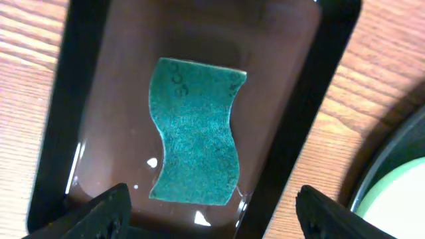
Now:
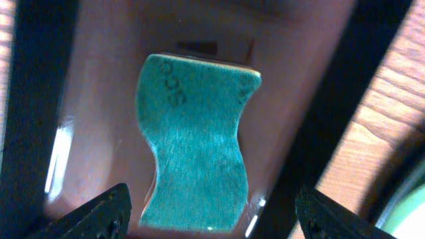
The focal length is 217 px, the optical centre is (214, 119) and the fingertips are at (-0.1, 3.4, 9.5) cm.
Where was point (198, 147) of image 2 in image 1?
[197, 132]
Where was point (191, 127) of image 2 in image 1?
[192, 115]
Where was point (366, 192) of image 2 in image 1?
[344, 178]
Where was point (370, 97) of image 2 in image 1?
[339, 94]
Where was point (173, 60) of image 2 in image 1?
[178, 62]
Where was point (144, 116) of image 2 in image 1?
[155, 106]
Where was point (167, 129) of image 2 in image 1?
[173, 116]
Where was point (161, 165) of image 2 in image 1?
[167, 147]
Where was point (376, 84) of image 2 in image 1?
[343, 83]
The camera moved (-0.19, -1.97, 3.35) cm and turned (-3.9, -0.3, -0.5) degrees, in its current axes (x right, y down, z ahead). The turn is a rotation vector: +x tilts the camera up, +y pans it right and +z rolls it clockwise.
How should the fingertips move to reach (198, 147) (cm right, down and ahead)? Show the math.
Same point in image 1: (197, 132)
Lens distortion: small
With the camera's turn undone = (197, 132) rotated by (3.9, 0.3, 0.5) degrees = (198, 117)
Parallax in y = 117 - 147 = -30 px
Pixels from centre = 117 - 119 = -2 px
Depth = (focal length × move down - pixels from centre × move ahead) / parallax = (217 × (-1.97) - (-2) × 3.35) / (-30) = (-427.49 - (-6.7)) / (-30) = -420.79 / (-30) = 14.0 cm
Right of the camera = (x - centre x) × depth / focal length = (198 - 214) × 14.0 / 217 = -1.0 cm
Down from the camera = (y - centre y) × depth / focal length = (147 - 119) × 14.0 / 217 = 1.8 cm
Offset = (right, down, depth) - fingertips = (-1.0, 1.8, 14.0) - (-0.1, 3.4, 9.5) = (-0.9, -1.6, 4.5) cm
Would the fingertips close on that exact spot? no
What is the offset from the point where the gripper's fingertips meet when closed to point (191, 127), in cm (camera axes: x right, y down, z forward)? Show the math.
Same point in image 1: (192, 115)
Lens distortion: small
With the camera's turn undone = (192, 115) rotated by (3.9, 0.3, 0.5) degrees = (193, 100)
Parallax in y = 100 - 127 = -27 px
Pixels from centre = 100 - 119 = -19 px
Depth = (focal length × move down - pixels from centre × move ahead) / parallax = (217 × (-1.97) - (-19) × 3.35) / (-27) = (-427.49 - (-63.65)) / (-27) = -363.84 / (-27) = 13.5 cm
Right of the camera = (x - centre x) × depth / focal length = (191 - 214) × 13.5 / 217 = -1.4 cm
Down from the camera = (y - centre y) × depth / focal length = (127 - 119) × 13.5 / 217 = 0.5 cm
Offset = (right, down, depth) - fingertips = (-1.4, 0.5, 13.5) - (-0.1, 3.4, 9.5) = (-1.3, -2.9, 4.0) cm
Would the fingertips close on that exact spot? no
